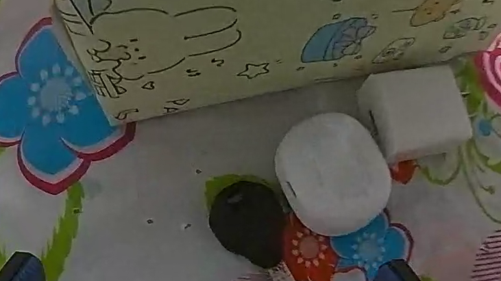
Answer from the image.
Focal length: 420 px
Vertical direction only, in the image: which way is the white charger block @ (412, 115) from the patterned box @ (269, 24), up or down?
down
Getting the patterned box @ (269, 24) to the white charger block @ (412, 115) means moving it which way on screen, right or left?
right
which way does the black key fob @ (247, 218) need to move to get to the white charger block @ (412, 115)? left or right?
right
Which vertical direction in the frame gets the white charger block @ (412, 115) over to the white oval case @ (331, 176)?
down
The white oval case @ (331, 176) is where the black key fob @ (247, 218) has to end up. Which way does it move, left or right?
right
